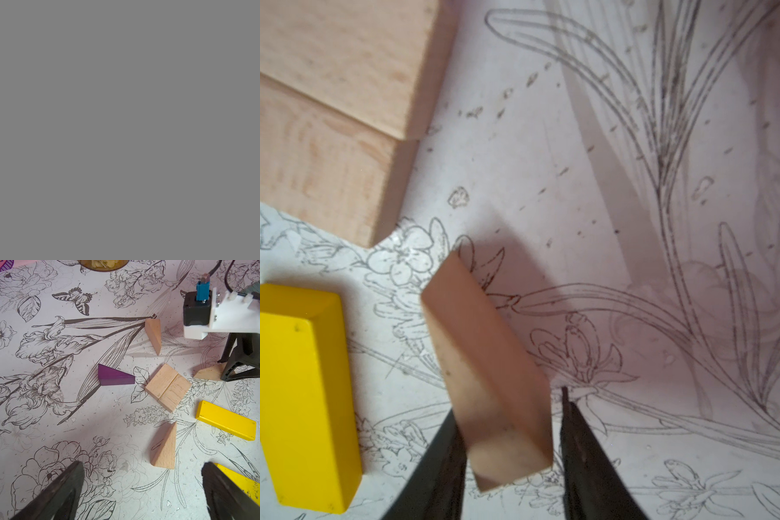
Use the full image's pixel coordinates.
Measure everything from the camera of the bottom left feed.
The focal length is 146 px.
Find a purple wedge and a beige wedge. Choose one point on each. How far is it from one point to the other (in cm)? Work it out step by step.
Purple wedge: pixel (114, 374), depth: about 23.2 cm
Beige wedge: pixel (165, 446), depth: about 19.9 cm
Difference in the image plane: about 12.1 cm
Depth difference = 23.2 - 19.9 = 3.3 cm
Total distance = sqrt(difference in the image plane^2 + depth difference^2) = sqrt(12.1^2 + 3.3^2) = 12.5 cm
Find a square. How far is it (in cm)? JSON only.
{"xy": [171, 388], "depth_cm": 24.7}
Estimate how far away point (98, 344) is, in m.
0.284
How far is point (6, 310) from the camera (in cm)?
29.8
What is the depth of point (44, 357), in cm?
26.6
